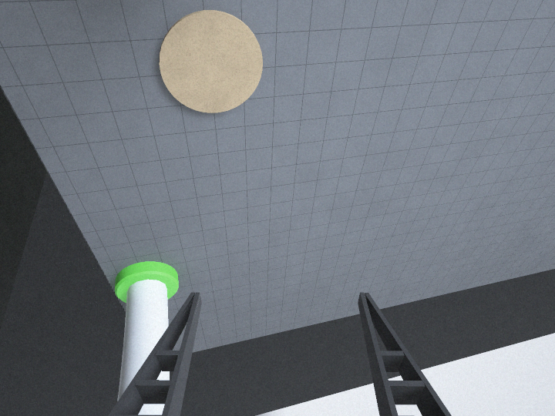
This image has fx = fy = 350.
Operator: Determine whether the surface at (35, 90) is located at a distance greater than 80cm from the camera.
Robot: no
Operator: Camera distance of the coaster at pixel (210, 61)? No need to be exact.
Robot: 33cm
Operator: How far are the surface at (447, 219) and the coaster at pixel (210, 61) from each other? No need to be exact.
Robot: 51cm
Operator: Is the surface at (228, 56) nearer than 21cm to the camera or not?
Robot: no
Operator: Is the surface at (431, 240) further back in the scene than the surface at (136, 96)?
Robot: yes
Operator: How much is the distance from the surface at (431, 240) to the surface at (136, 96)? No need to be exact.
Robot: 57cm
